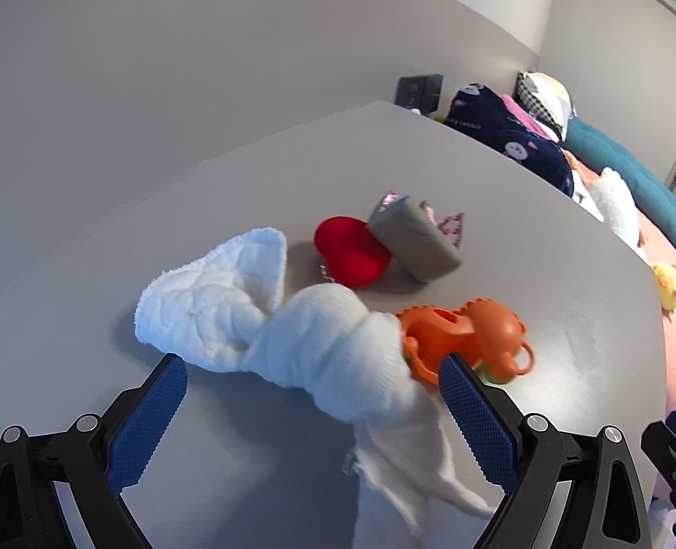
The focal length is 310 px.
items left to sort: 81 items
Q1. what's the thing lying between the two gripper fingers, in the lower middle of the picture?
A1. it's a white cloth, bunched up in the middle.

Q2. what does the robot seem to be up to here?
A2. it looks like the gripper is about to pick up or handle something on the table.

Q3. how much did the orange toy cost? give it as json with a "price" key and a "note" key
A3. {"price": null, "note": "can't tell the price from a photo"}

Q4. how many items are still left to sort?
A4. 81 items

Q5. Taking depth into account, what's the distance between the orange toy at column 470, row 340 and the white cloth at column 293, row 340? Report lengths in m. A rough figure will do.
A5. 0.09

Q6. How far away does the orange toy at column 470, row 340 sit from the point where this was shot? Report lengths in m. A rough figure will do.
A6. 0.15

